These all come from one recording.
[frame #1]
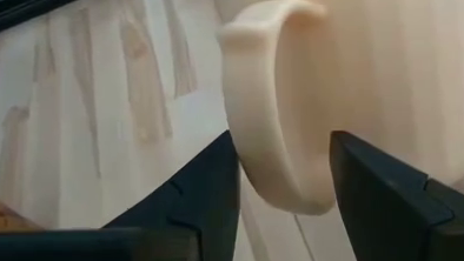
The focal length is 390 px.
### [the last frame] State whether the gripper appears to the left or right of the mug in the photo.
Left

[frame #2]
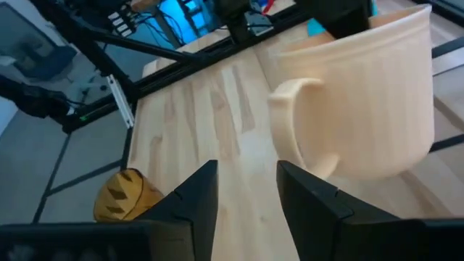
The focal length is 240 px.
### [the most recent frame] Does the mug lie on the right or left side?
Right

